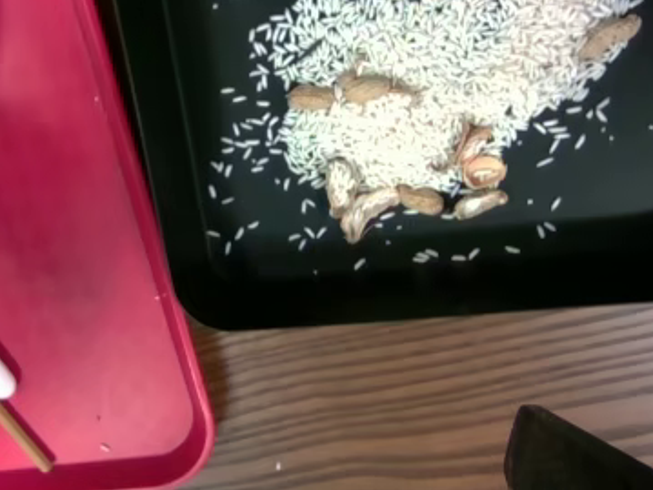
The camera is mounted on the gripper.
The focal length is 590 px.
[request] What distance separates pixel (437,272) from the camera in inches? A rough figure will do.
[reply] 12
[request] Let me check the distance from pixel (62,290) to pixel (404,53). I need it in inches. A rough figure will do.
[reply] 8
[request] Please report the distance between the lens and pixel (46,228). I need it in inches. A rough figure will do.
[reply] 12
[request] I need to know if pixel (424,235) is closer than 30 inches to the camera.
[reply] Yes.
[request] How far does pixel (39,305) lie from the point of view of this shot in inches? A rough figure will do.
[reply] 12
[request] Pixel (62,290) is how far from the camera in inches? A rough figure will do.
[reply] 12
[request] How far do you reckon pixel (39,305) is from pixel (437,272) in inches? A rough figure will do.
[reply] 8
